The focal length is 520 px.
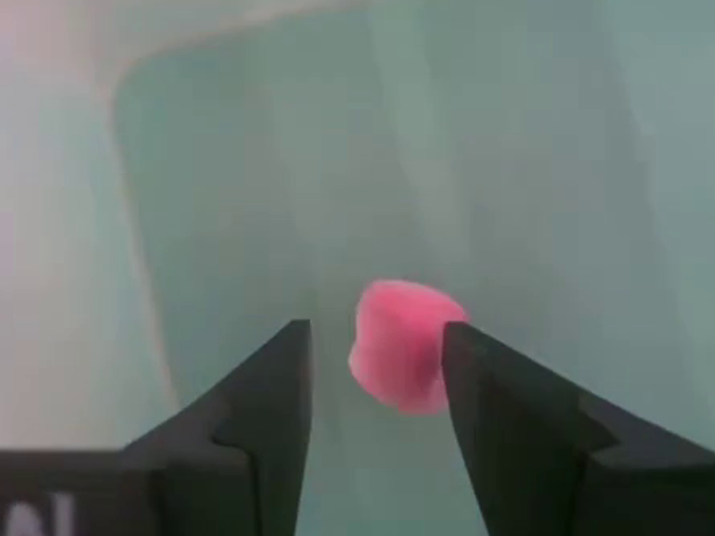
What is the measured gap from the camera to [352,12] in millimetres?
147

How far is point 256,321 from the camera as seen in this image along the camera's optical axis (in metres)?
0.149

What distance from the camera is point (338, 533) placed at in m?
0.149

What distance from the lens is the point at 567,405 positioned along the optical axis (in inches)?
2.80

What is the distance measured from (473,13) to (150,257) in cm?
11.5

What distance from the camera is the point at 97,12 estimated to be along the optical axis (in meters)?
0.148

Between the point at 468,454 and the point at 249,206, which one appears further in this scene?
the point at 249,206

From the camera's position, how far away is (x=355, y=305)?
0.148 meters

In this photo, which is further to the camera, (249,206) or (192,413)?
(249,206)

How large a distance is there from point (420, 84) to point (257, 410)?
0.355 feet

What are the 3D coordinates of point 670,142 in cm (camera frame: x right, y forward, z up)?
(8.5, 14.6, 3.4)

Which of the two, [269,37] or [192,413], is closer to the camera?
[192,413]

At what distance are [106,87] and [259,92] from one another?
0.151 ft

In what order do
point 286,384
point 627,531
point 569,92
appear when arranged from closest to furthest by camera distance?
point 627,531 → point 286,384 → point 569,92

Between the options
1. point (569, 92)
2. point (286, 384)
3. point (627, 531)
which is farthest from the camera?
point (569, 92)

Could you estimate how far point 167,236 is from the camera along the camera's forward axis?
149 millimetres

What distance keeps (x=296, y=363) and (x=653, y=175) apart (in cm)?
11.3

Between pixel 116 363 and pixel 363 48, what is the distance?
116 mm

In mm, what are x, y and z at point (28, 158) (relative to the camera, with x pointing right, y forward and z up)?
(-99, 149, 33)

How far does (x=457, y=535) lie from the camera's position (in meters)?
0.148

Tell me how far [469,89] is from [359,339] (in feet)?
0.248

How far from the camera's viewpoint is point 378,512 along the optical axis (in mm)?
149

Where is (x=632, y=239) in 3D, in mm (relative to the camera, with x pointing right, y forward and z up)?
(75, 147, 8)
